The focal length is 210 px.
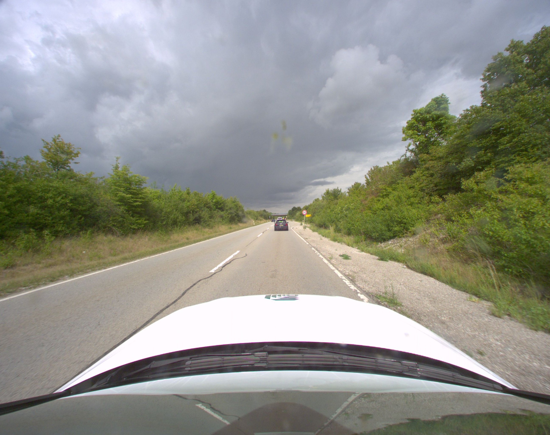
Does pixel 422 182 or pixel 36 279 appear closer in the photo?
pixel 36 279

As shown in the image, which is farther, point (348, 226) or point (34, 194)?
point (348, 226)

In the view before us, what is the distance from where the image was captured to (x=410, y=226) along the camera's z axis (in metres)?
10.0

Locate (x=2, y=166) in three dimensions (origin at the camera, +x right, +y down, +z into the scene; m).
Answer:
(-13.85, -2.45, 10.33)

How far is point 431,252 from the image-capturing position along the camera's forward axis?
7.58 metres

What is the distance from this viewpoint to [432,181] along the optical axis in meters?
11.6

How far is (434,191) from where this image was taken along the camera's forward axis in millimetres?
11978

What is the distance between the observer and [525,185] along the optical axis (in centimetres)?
647

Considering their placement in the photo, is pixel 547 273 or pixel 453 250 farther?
pixel 453 250

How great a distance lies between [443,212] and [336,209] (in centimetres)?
1474

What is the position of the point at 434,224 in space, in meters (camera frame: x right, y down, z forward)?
(6.54, 0.34, 8.65)

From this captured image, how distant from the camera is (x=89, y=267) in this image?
7313mm

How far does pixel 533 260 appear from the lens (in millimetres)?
4674

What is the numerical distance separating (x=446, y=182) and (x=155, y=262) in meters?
14.4

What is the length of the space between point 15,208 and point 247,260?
9.70 m

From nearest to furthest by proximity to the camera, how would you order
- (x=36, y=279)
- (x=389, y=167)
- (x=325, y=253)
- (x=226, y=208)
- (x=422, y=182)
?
(x=36, y=279)
(x=325, y=253)
(x=422, y=182)
(x=389, y=167)
(x=226, y=208)

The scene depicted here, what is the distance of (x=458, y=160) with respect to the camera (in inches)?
387

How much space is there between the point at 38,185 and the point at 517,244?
17421 mm

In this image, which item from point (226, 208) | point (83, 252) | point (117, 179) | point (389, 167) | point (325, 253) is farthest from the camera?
point (226, 208)

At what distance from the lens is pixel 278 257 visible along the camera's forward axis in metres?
8.04

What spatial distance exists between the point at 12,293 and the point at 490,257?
1183 cm

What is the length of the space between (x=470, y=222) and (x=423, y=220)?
10.3 ft

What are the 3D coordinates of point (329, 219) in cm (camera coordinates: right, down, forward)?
(568, 37, 2321)
